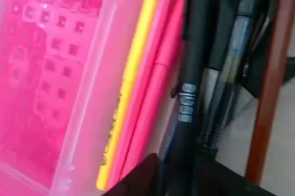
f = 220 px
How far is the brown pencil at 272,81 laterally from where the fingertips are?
right: 3.3 cm
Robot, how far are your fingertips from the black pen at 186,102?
roughly 3.0 cm
